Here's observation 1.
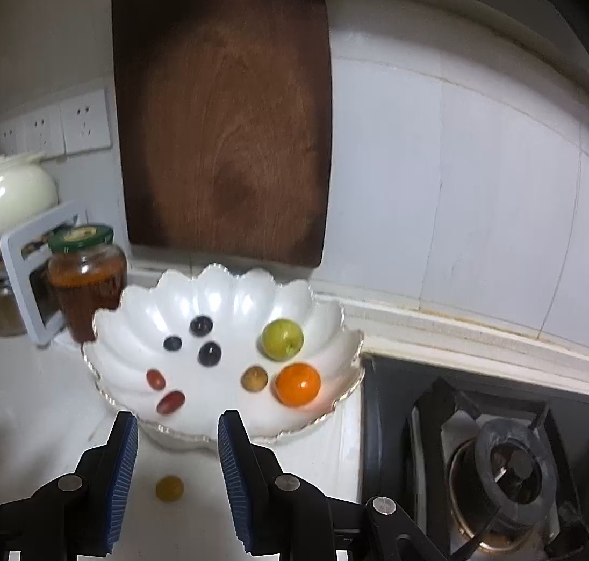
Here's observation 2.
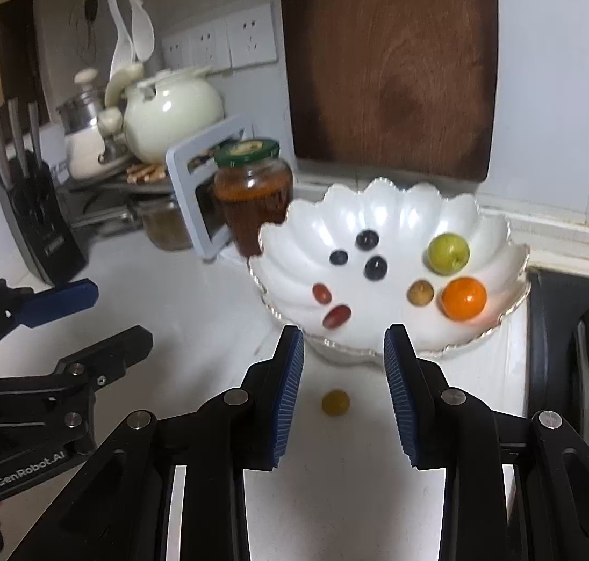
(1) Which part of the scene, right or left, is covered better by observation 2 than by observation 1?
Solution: left
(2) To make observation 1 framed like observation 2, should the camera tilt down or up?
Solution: down
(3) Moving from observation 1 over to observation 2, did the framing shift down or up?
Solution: down
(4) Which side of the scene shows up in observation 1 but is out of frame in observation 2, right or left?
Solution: right
